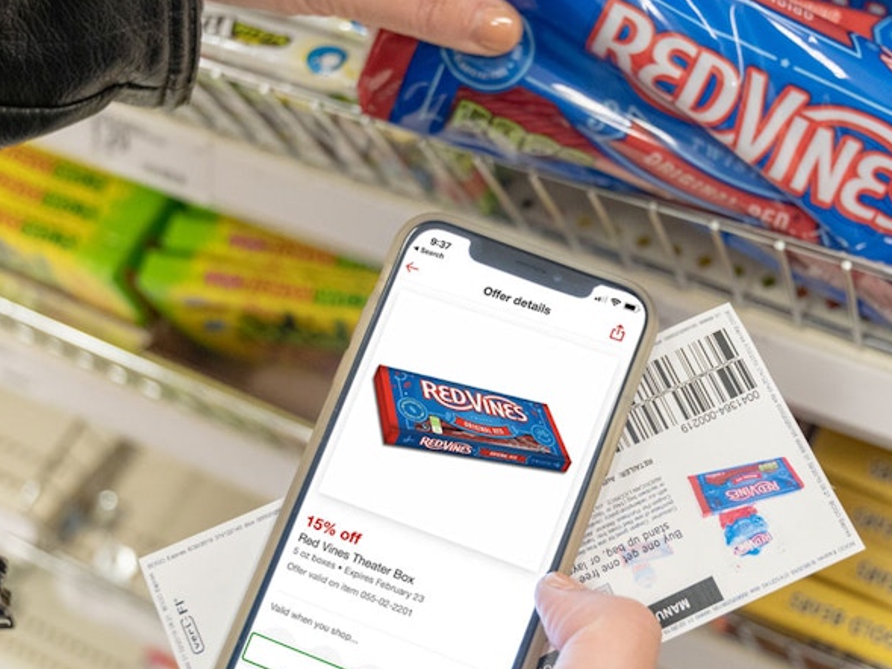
Can you estimate how long the coupon barcode at x=686, y=386 is?
A) 1.9 inches
B) 1.2 inches
A

Based on this photo, what's the distance between the paper coupon at x=711, y=486 and the candy box stack at x=37, y=223?
A) 15.2 inches
B) 29.0 inches
A

How wide must the gripper open to fit around the paper coupon at x=711, y=486?
A) 5.9 inches
B) 1.4 inches
C) 2.9 inches
C

